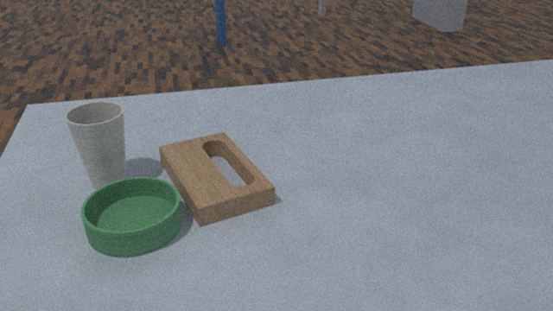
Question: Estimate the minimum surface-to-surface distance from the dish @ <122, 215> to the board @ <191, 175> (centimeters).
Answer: 0.8 centimeters

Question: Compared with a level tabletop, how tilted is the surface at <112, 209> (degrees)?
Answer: 0°

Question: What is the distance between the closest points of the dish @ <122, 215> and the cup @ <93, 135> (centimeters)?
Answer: 2.2 centimeters

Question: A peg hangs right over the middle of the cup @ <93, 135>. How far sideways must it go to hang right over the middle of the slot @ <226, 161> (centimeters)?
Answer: 10.6 centimeters

